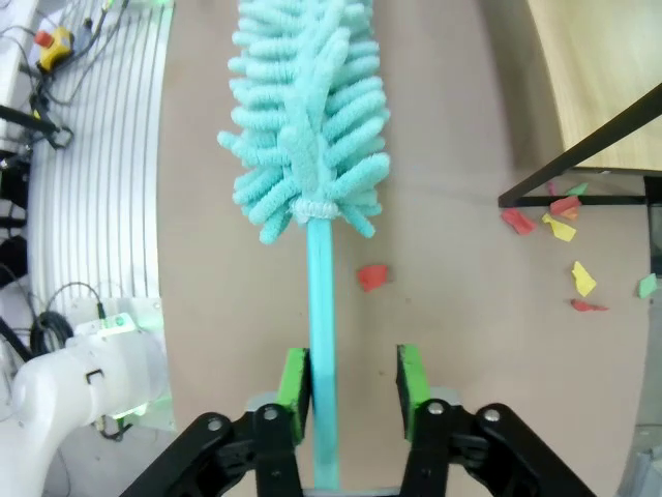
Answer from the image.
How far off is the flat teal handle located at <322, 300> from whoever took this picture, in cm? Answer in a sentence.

Measured from the camera, the flat teal handle located at <322, 300> is 14.0 centimeters away.

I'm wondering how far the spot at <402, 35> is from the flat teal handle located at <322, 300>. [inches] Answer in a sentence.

As the crow flies, the flat teal handle located at <322, 300> to the spot at <402, 35> is 9.9 inches.

